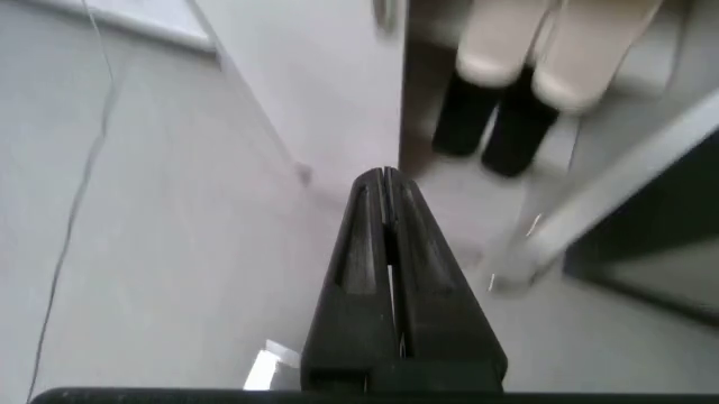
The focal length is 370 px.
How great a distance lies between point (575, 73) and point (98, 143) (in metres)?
1.174

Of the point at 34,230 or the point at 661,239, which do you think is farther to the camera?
the point at 34,230

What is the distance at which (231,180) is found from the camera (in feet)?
3.060

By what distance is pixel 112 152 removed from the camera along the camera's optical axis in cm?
102.0

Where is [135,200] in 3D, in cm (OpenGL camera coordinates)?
(-58.1, 0.3, -95.1)

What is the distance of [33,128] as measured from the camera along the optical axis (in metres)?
1.095

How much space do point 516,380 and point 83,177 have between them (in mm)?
1192

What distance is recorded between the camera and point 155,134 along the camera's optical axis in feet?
3.288

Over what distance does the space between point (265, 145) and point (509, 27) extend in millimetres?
691

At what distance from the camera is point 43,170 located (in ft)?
3.394

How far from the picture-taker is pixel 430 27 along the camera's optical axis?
0.416 meters

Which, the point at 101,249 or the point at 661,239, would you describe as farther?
the point at 101,249

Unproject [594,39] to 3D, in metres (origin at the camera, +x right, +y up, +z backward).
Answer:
(0.227, 0.155, -0.347)

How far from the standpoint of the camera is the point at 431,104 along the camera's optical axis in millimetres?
634

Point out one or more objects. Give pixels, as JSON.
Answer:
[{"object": "black slippers", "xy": [517, 129]}, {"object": "white slippers", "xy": [539, 45]}]

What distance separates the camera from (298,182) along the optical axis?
0.899 m

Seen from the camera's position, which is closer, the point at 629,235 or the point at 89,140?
the point at 629,235

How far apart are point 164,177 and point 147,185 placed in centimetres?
4.9
